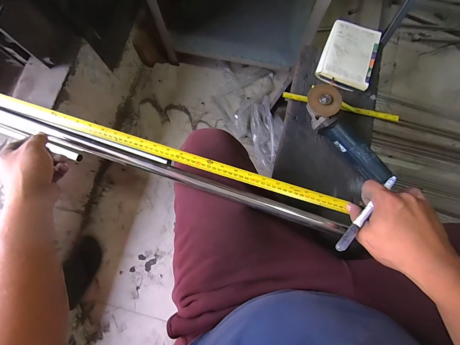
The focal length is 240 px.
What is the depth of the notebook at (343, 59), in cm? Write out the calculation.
Opposite edges: (359, 25), (339, 87)
Actual size across the view ≈ 19.9 cm
Size in the image = √((359 - 339)² + (87 - 25)²) = 65 px
Depth = focal length · actual size / size in the image = 240 · 19.9 / 65 = 73.5 cm
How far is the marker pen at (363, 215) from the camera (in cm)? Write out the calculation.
Opposite edges: (395, 176), (337, 251)
Actual size across the view ≈ 13.8 cm
Size in the image = √((395 - 337)² + (251 - 176)²) = 95 px
Depth = focal length · actual size / size in the image = 240 · 13.8 / 95 = 34.9 cm
